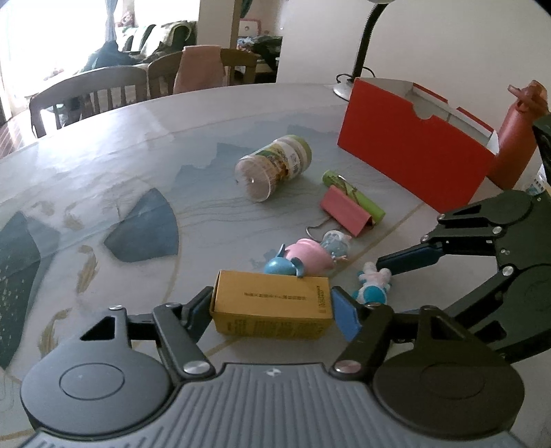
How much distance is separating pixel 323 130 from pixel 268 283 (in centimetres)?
31.5

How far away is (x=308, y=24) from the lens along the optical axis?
2.549 feet

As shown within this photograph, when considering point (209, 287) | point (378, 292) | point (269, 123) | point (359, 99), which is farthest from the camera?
point (269, 123)

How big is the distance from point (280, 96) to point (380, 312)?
0.493m

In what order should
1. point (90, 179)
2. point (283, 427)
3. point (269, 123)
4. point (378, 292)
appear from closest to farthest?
1. point (283, 427)
2. point (378, 292)
3. point (90, 179)
4. point (269, 123)

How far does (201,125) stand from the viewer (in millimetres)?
345

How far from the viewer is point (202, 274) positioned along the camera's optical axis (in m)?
0.181

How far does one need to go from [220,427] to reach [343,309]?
0.092m

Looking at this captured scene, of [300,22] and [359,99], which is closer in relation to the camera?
[359,99]

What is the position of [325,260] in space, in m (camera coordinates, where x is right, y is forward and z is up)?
(0.034, 0.167, -0.020)

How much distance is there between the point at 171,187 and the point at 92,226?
8.9cm

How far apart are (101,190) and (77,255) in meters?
0.086

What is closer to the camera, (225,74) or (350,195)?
(350,195)

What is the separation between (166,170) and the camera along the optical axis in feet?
0.855

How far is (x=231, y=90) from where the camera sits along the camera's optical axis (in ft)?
1.557

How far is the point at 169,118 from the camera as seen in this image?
35.2cm

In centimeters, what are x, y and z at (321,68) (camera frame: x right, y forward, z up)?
(18.6, 84.5, 62.4)

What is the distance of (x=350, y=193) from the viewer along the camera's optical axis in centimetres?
25.0

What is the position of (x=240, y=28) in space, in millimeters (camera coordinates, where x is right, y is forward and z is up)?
(-564, 3403, 3439)

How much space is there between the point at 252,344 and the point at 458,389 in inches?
4.98

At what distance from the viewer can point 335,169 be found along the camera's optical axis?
0.305 m

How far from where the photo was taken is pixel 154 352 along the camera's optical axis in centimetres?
13.4

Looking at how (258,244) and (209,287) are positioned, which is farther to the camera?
(258,244)
